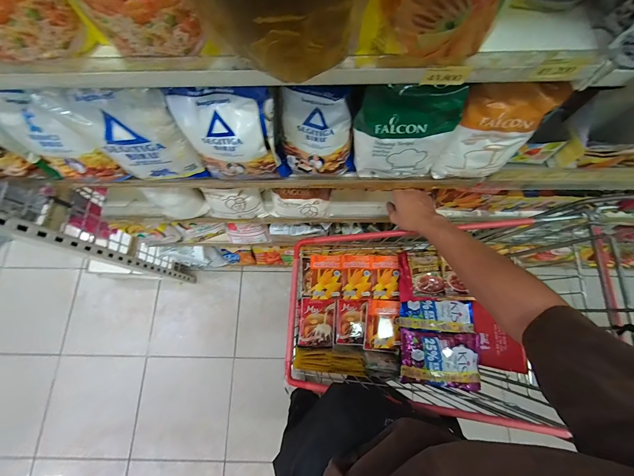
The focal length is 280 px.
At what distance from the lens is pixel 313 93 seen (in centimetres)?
36.9

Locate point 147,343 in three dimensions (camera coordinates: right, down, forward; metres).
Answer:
(-0.836, 0.518, 1.373)

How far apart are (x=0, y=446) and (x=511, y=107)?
2.26 m

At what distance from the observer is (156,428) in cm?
127.9

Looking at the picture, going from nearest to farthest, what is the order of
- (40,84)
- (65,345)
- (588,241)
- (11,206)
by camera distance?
(40,84) → (588,241) → (11,206) → (65,345)

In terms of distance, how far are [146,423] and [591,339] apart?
1.64 metres

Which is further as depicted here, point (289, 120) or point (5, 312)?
point (5, 312)

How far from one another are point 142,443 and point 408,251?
145.4 centimetres

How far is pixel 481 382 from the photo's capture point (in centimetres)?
71.7

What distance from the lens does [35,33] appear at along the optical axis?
10.51 inches

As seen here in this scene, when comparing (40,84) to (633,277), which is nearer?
(40,84)

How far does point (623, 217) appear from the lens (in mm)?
745

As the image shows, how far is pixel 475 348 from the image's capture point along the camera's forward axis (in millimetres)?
728

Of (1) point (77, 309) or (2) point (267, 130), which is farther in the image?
(1) point (77, 309)

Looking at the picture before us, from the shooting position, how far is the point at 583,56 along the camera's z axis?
0.979 ft

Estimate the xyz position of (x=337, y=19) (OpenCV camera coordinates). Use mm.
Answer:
(18, -195, 249)

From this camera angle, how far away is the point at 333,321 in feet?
2.60

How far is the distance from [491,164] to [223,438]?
57.51 inches

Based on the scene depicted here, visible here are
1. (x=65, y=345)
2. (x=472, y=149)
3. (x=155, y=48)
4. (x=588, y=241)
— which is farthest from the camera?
(x=65, y=345)

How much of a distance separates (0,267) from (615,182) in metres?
2.46

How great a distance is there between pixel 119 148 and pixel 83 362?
1.46 meters

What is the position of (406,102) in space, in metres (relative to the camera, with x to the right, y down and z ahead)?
(0.118, -0.178, 0.368)

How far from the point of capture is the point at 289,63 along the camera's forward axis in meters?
0.28
